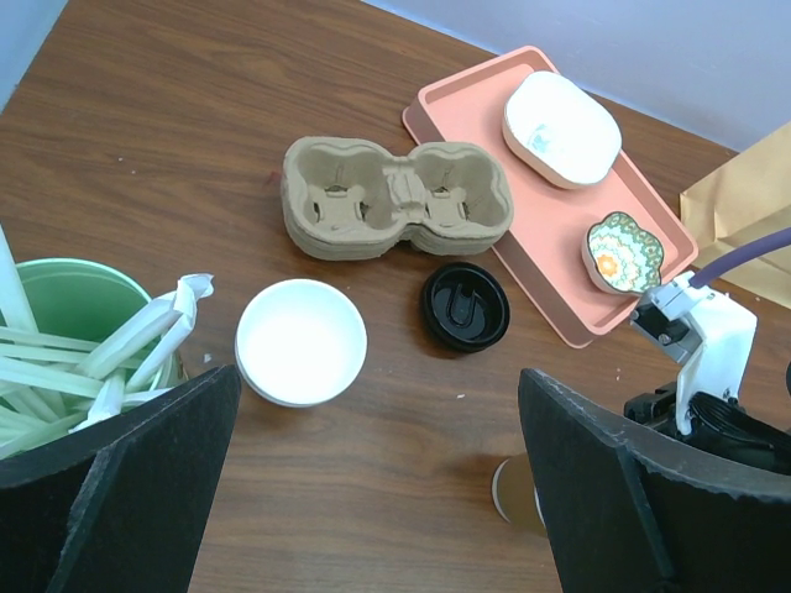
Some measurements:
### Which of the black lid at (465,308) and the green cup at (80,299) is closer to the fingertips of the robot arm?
green cup

